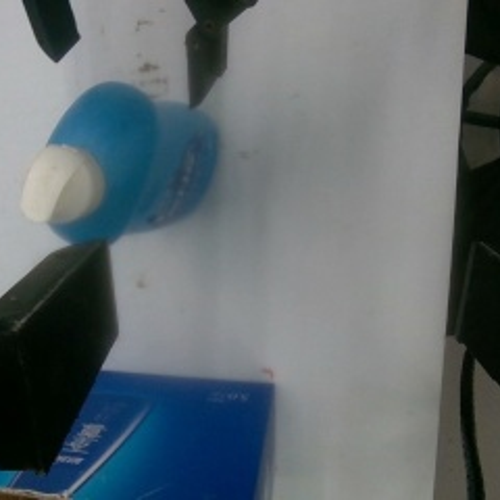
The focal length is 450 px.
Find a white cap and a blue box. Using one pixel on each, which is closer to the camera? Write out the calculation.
White cap: at (61, 196), depth ≈ 18.8 cm
Blue box: at (169, 438), depth ≈ 32.4 cm
Comparison: 18.8 < 32.4
Closer to the camera: white cap
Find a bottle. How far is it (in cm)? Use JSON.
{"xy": [119, 171], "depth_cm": 20.9}
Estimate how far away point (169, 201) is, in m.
0.282
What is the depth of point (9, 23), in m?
0.371
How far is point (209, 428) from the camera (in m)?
0.336
